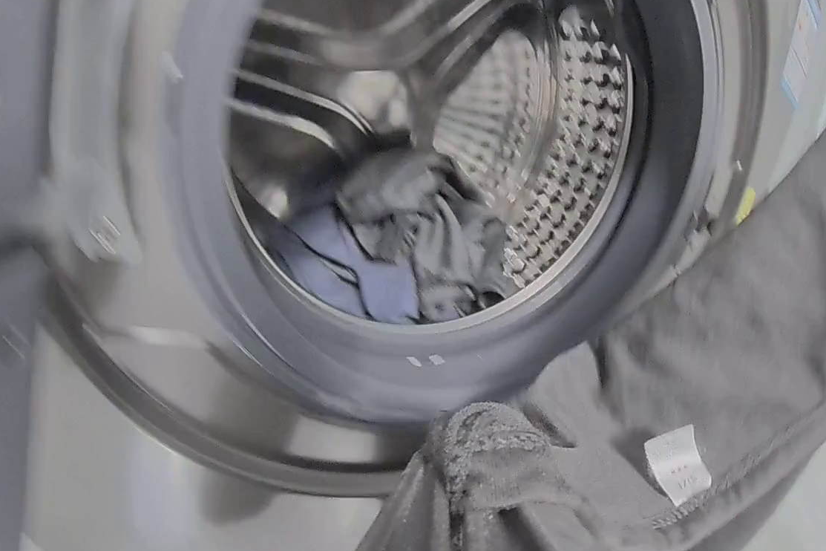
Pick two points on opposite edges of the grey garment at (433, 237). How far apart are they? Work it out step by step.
Physical size ≈ 18.4 cm
Edge pixels: (369, 157), (488, 305)
Size in pixels = √((488 − 369)² + (305 − 157)²) = 190 px
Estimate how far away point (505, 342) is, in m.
0.30
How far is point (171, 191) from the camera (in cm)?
12.2
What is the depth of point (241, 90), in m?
0.36
